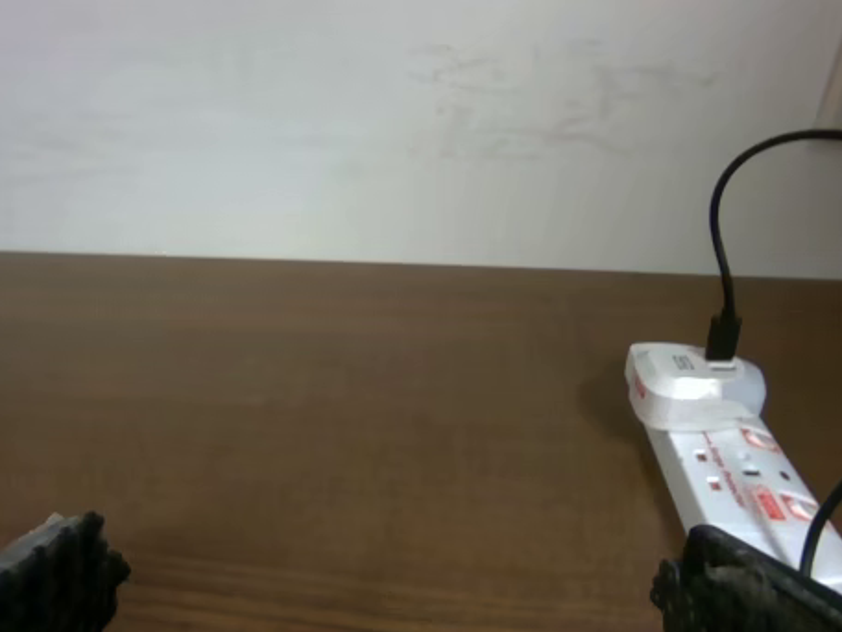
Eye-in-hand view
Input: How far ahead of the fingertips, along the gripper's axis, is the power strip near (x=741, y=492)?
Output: Approximately 17.5 cm.
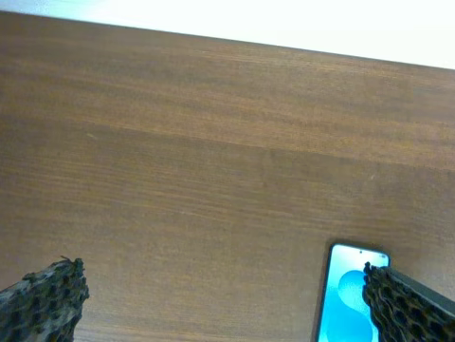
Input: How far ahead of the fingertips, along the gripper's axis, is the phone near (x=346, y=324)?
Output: Approximately 18.7 cm.
